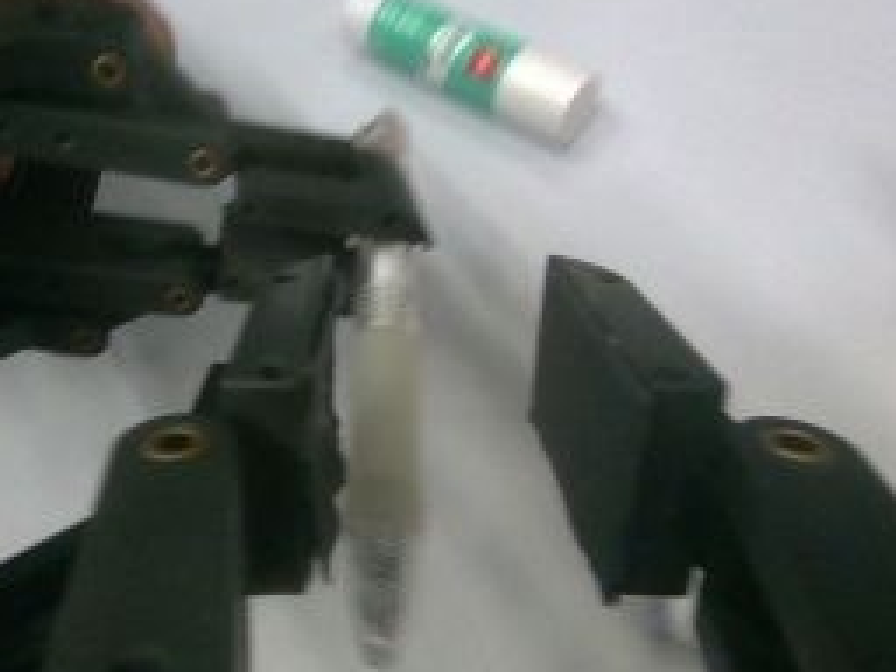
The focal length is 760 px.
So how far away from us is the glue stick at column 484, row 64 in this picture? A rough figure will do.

25cm

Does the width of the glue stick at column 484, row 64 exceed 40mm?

no

